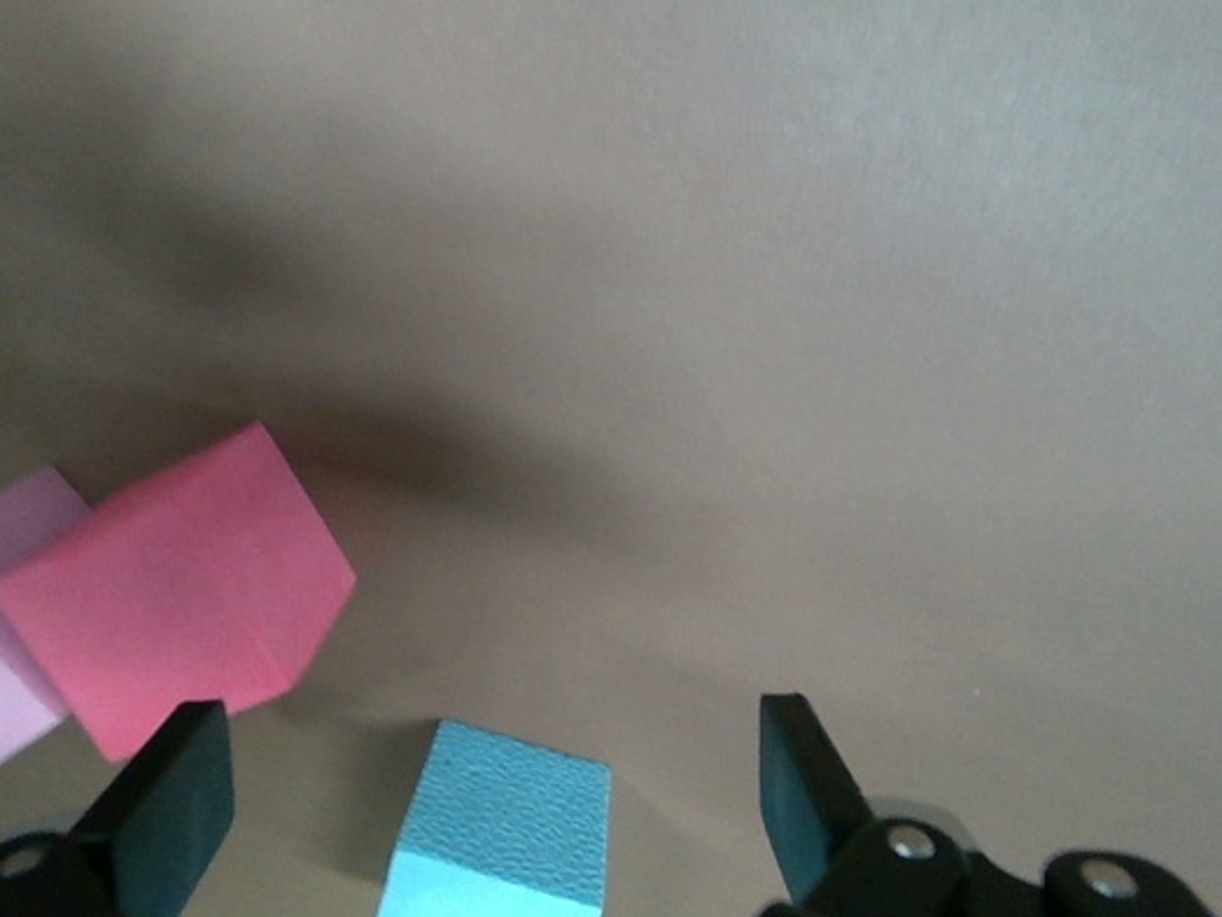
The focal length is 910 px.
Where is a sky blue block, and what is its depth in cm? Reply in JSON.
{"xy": [497, 824], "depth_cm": 26.0}
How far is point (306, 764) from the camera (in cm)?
30.6
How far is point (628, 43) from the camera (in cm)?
23.7
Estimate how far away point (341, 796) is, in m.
0.308
